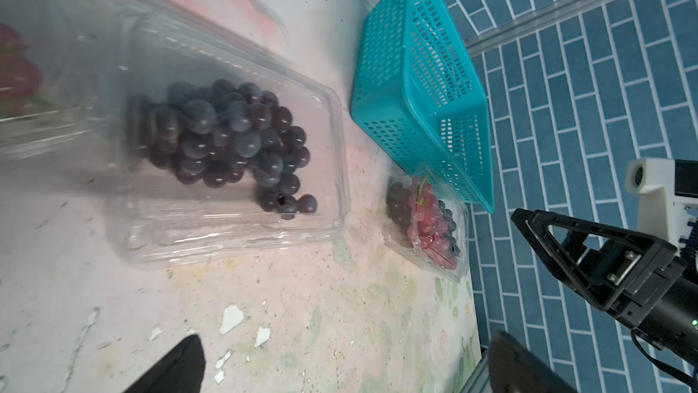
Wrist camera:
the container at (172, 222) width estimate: 0.236m
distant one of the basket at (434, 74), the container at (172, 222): the basket
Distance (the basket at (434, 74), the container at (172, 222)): 0.518m
